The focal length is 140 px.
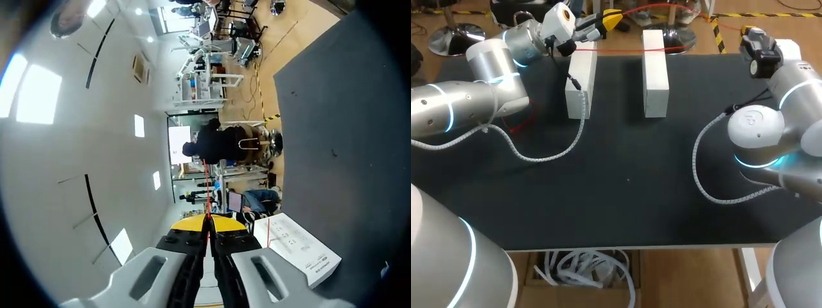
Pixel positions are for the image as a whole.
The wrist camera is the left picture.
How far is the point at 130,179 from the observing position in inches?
107.87

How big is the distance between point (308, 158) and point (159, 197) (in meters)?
5.009

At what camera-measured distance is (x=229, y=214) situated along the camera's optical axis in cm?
115.4

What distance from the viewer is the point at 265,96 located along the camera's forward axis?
1750mm

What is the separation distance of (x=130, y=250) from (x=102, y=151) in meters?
2.126

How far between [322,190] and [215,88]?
4.659 metres

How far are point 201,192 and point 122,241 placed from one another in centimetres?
276.0

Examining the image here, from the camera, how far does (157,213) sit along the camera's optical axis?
4.220 m

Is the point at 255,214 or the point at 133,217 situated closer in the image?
the point at 255,214

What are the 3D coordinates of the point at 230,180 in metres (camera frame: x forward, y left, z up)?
(1.888, -0.311, -0.343)

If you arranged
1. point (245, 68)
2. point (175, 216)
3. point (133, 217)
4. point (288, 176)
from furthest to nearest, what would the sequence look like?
point (175, 216) → point (133, 217) → point (245, 68) → point (288, 176)

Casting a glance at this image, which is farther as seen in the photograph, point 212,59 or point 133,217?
point 212,59

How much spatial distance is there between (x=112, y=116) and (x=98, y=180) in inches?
48.27

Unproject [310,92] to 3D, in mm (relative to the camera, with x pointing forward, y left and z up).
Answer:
(224, -240, 152)

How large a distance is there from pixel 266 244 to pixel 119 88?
321.2 centimetres

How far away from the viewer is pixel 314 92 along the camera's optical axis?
21.2 centimetres

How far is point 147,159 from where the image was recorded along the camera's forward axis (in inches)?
154.47

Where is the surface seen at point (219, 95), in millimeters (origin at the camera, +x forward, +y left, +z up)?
(4264, -351, 2104)

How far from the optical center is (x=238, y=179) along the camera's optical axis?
1.884 meters

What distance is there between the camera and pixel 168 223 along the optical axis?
4.295m

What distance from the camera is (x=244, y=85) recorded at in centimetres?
247.9

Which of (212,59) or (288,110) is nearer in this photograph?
(288,110)

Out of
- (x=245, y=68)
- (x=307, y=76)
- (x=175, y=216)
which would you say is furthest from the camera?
(x=175, y=216)
